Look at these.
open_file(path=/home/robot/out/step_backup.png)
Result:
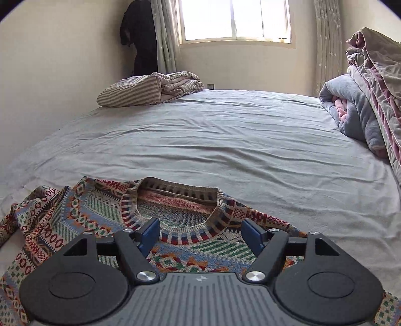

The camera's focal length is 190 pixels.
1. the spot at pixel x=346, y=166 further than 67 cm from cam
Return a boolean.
False
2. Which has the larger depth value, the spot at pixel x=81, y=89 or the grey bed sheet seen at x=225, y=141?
The spot at pixel x=81, y=89.
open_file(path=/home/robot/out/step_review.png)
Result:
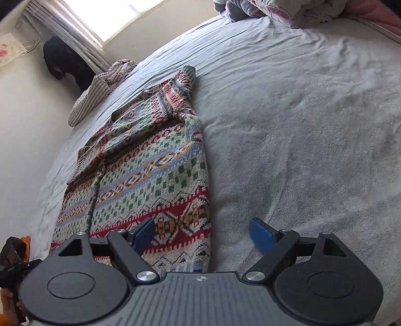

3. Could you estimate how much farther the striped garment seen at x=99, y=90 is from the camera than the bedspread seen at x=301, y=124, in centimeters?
Around 85.1 cm.
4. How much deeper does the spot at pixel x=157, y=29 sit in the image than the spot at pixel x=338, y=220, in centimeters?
Around 163.8 cm.
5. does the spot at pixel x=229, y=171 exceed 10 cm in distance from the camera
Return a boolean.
True
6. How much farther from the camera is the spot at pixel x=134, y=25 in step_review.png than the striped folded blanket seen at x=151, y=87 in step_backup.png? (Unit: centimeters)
77.3 cm.
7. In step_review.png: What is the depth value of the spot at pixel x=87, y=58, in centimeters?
Around 164.0 cm.
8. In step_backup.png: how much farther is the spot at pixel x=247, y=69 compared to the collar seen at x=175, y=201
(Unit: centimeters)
Around 154.6 cm.
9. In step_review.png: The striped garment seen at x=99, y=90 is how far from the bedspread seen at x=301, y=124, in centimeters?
Around 127.7 cm.
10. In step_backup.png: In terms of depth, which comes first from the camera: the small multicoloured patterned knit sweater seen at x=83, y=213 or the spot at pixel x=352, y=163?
The small multicoloured patterned knit sweater seen at x=83, y=213.
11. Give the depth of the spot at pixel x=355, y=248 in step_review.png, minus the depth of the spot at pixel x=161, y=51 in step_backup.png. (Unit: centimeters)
-164.8 cm.
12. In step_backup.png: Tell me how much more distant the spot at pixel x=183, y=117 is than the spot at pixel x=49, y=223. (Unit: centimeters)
Around 45.4 cm.
